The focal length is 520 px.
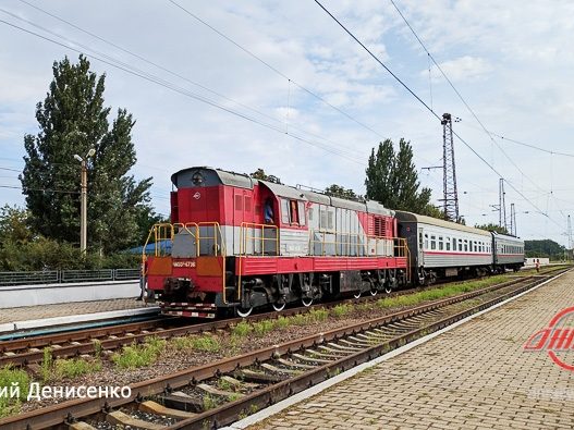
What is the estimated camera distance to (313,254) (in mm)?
16447

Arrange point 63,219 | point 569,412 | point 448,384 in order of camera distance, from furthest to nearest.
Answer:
point 63,219 > point 448,384 > point 569,412

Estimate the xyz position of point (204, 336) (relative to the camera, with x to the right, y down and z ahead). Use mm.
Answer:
(-1744, 2568, 10951)

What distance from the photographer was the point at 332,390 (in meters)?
6.52

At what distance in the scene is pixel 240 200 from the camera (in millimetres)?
14119

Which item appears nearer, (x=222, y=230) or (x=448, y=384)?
(x=448, y=384)

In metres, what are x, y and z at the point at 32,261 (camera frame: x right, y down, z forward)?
(-9.65, 1.78, 19.47)

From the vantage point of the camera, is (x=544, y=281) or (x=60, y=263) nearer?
(x=60, y=263)

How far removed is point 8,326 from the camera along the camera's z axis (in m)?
11.9

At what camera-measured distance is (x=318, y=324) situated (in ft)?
42.4

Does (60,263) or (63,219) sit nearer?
(60,263)

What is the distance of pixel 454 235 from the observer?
30.2 meters

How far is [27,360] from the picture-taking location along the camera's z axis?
8.29 m

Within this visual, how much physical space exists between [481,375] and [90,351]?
21.3 ft

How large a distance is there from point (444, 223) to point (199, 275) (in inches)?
766

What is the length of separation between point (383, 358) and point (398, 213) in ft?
55.9

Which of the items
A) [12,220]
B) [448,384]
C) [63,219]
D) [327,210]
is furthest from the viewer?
[12,220]

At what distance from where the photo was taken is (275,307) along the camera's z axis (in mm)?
14778

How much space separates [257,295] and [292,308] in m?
2.15

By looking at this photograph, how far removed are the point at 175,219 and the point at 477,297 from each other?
42.0 feet

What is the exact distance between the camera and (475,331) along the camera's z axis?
38.4 ft

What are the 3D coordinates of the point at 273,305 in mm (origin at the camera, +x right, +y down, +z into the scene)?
(-371, 2545, 14715)

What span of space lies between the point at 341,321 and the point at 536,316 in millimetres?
5465
